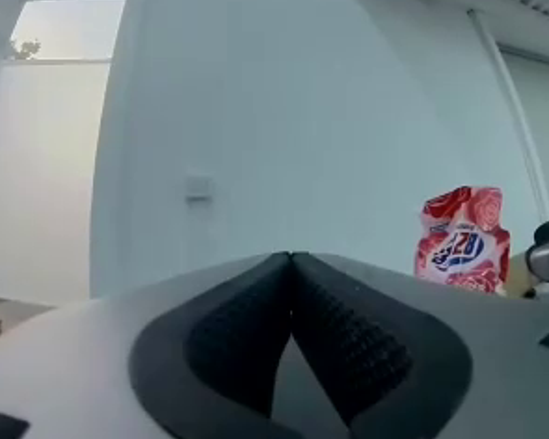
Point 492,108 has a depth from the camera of 143.6 centimeters.
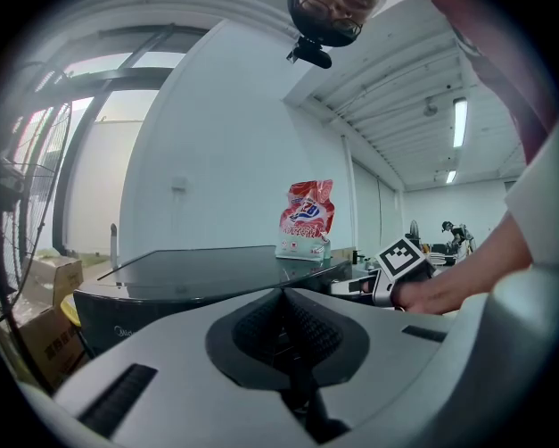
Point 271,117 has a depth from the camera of 114.0 centimeters.
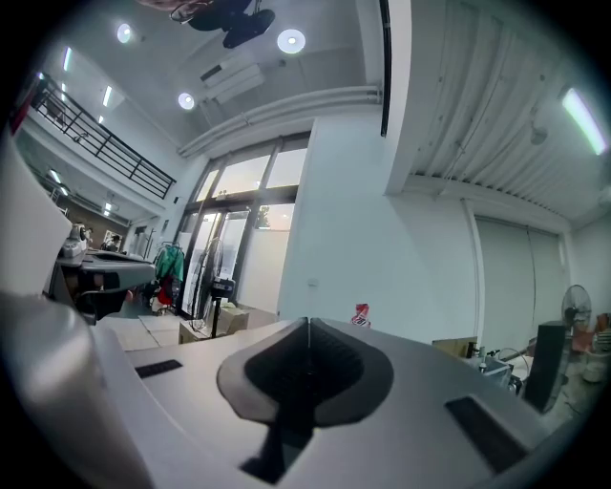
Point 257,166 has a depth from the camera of 298.4 centimeters.
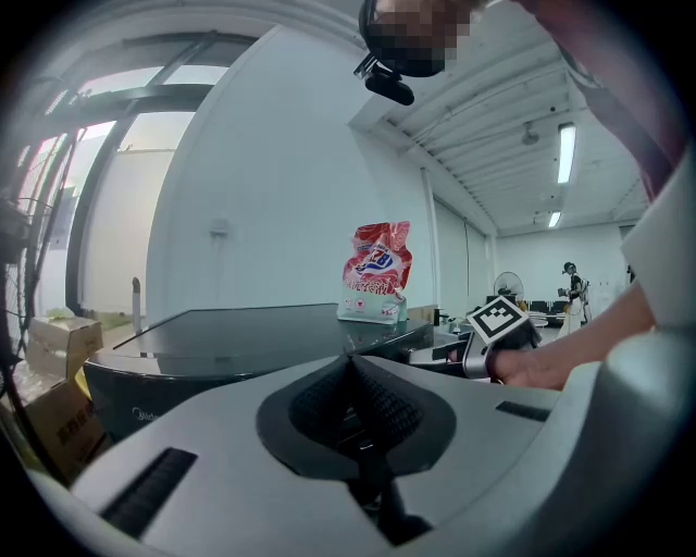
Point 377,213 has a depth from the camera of 133.8 centimeters.
